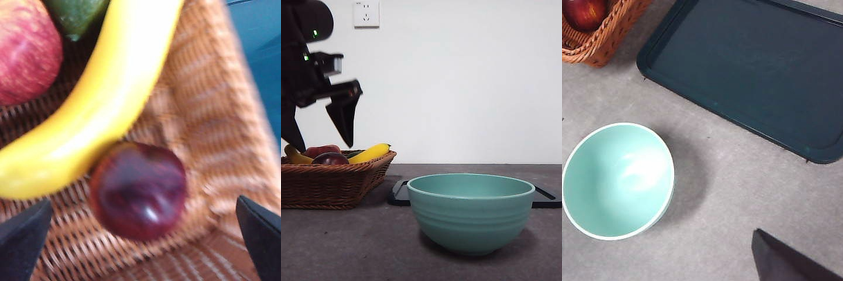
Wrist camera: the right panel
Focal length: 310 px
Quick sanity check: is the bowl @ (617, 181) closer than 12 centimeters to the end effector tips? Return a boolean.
false

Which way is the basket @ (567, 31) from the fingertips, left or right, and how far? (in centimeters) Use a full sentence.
To line the gripper up with the basket @ (567, 31), it needs to move 12.9 centimeters to the left.

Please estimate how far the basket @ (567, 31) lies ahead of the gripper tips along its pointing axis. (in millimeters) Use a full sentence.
The forward offset of the basket @ (567, 31) from the gripper's fingertips along the tool axis is 390 millimeters.

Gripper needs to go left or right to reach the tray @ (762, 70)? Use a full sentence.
To line up with the tray @ (762, 70), the gripper must shift right.

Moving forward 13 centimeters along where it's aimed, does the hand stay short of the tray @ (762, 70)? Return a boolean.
true

